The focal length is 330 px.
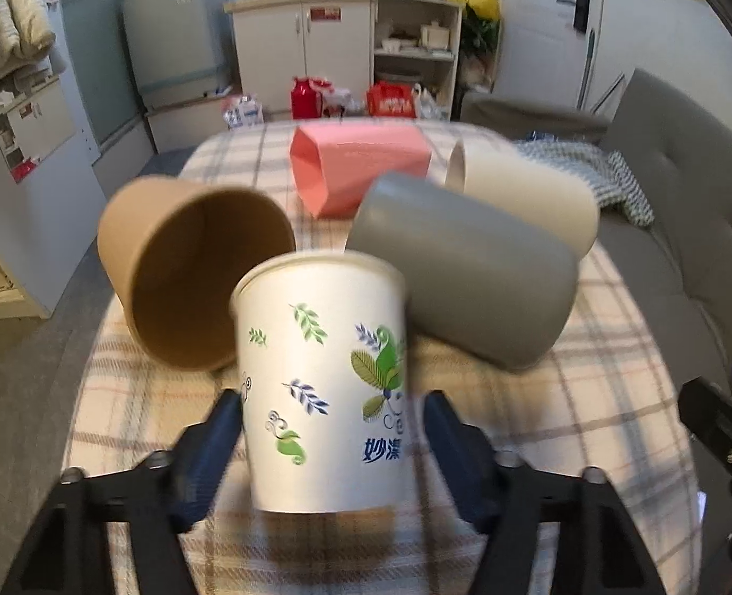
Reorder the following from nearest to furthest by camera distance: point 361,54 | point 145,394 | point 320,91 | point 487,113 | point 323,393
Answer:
1. point 323,393
2. point 145,394
3. point 487,113
4. point 320,91
5. point 361,54

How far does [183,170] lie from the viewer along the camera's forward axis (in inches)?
11.45

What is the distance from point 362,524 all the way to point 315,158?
0.758 ft

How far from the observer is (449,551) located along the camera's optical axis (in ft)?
0.344

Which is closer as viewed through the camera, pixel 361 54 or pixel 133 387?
pixel 133 387

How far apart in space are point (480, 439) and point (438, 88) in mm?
2183

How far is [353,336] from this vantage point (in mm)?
99

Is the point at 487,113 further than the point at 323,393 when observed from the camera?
Yes

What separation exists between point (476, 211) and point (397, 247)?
40 mm

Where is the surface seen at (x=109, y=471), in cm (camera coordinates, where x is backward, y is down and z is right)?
(-10.7, 8.7, -12.6)

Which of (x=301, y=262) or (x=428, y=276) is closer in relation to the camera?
(x=301, y=262)

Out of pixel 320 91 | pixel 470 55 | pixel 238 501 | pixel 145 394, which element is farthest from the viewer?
pixel 470 55

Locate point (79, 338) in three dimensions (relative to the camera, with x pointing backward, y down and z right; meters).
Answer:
(-0.712, 0.118, -0.876)

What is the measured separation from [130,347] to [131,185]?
9.5 centimetres

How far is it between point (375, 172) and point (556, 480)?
0.676 ft

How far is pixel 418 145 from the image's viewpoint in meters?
0.231

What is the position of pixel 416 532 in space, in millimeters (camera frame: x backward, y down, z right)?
(-111, 98, 24)

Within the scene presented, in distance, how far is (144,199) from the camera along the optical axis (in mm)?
117

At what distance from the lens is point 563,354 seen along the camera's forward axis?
171 millimetres

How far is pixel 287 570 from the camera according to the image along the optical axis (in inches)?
3.75

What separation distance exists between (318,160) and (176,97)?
1.757 meters

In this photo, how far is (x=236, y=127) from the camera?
1458 millimetres

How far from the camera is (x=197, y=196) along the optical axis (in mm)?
104
